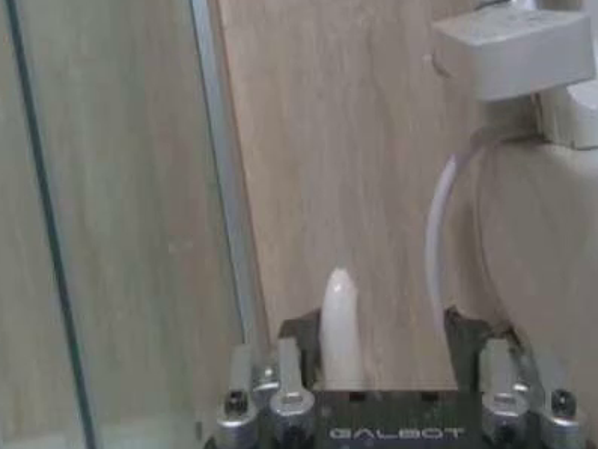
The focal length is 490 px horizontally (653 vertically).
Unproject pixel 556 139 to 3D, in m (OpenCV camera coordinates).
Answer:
(0.224, -0.055, 0.397)

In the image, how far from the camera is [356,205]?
2.489ft

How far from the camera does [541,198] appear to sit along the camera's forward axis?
16.02 inches

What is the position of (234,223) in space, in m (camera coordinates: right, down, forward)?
(-0.099, -0.002, 0.789)

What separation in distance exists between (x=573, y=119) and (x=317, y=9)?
18.63 inches

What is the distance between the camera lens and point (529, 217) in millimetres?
438

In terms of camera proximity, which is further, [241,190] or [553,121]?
[241,190]

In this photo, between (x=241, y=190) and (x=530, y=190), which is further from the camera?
(x=241, y=190)

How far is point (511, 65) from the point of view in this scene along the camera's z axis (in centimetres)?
24.6

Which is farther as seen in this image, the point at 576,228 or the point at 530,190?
the point at 530,190

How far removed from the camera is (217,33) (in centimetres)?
79.1

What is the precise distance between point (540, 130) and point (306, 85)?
397mm

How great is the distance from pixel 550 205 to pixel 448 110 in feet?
1.154

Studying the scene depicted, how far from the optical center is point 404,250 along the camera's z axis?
0.755 meters

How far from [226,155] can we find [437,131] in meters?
0.333

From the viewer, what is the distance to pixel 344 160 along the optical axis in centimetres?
75.6

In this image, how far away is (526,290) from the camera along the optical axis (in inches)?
17.81
